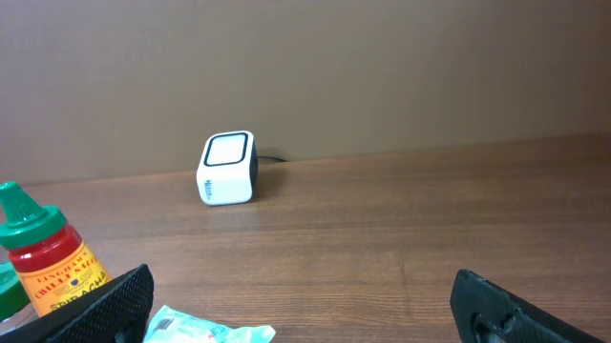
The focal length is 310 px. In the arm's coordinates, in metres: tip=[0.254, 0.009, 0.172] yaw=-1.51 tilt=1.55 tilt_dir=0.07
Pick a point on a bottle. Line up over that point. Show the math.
Bottle: pixel (60, 270)
Where the gripper would land: below the image
Error right in the image ≈ -0.196 m
Error up in the image ≈ 0.105 m
Image right, in the arm's axes = (cos(yaw), sin(yaw)) = (cos(-1.51), sin(-1.51)) = (0.061, -0.998)
Image up, in the arm's axes = (-sin(yaw), cos(yaw)) = (0.998, 0.061)
Move = error right × image right + error up × image up = -0.196 × (0.061, -0.998) + 0.105 × (0.998, 0.061) = (0.093, 0.202) m
New position = tip + move = (0.254, 0.009) + (0.093, 0.202) = (0.347, 0.211) m
Length of the move = √(0.093² + 0.202²) = 0.222 m
Already lined up (within 0.02 m)? 0.222 ≥ 0.02, so no
